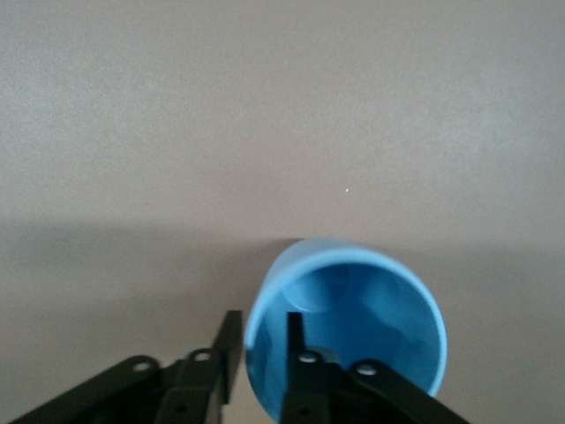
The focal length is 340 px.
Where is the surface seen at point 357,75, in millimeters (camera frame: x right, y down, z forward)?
(46, -88, 215)

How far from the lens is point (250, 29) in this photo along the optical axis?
210mm

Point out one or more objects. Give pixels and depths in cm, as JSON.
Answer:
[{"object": "wall", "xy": [263, 344], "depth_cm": 15.1}, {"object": "cup", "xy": [371, 310], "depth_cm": 20.2}]

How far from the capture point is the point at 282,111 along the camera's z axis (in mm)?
216

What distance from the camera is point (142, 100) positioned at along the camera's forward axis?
213 mm

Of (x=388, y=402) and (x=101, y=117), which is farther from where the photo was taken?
(x=101, y=117)

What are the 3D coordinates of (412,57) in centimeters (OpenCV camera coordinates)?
(8.0, -10.0, 21.5)

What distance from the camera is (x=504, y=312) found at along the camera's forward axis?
9.20 inches

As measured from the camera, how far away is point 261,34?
210 millimetres

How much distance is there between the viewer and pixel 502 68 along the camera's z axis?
21.7 cm

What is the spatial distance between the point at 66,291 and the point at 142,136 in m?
0.12

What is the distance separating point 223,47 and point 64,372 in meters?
0.24

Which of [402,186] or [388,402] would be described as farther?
[402,186]

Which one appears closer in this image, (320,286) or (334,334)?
(334,334)

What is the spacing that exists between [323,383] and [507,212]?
0.19 metres

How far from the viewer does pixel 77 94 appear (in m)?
0.21

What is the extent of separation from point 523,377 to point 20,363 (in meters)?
0.35

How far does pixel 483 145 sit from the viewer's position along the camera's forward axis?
22.2 centimetres
